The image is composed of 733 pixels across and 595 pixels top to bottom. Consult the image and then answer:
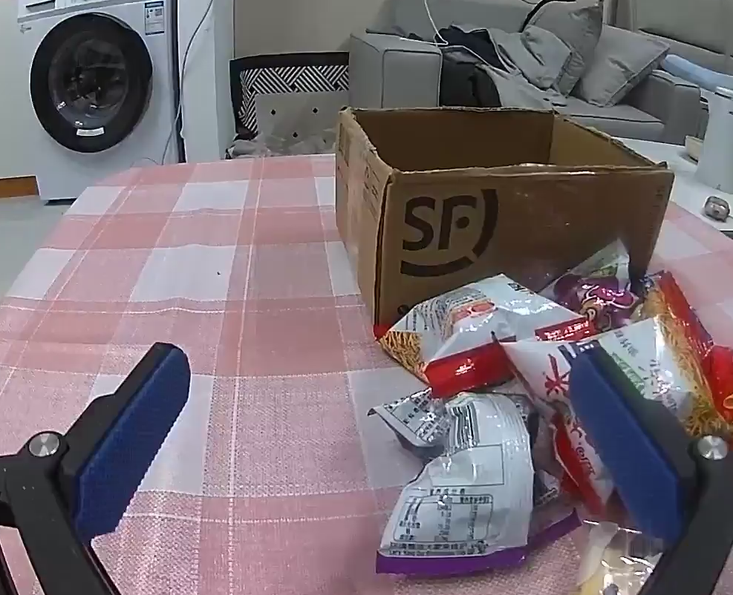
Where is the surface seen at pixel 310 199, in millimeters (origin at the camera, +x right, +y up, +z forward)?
(-64, 108, 503)

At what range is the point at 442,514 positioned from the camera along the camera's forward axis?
158 millimetres

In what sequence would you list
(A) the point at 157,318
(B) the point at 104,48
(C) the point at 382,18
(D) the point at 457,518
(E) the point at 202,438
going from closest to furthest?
1. (D) the point at 457,518
2. (E) the point at 202,438
3. (A) the point at 157,318
4. (B) the point at 104,48
5. (C) the point at 382,18

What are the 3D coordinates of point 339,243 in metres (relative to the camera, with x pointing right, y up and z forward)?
(-0.025, 0.049, 0.417)

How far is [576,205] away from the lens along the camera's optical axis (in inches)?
10.40

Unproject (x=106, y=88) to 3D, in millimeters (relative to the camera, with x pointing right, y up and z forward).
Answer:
(-1186, 879, 1664)

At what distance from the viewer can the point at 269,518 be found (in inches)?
7.57

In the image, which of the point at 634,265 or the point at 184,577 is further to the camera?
the point at 634,265

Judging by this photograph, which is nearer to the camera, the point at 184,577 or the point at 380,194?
the point at 184,577

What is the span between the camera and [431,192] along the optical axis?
243 millimetres

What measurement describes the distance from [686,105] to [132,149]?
299.5 centimetres

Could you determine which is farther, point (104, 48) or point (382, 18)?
point (382, 18)

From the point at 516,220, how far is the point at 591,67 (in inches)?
103.08

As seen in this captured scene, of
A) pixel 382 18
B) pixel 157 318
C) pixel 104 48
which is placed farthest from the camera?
pixel 382 18

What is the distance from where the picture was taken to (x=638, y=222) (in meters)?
0.28

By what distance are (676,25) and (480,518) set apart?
3.80 m

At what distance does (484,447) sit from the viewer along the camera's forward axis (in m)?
0.17

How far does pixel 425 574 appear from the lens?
0.16 meters

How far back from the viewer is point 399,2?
1.96 m

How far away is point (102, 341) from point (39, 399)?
68 millimetres

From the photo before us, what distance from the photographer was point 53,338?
286 millimetres

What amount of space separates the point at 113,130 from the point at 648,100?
114.95 inches

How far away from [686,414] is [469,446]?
8.9cm
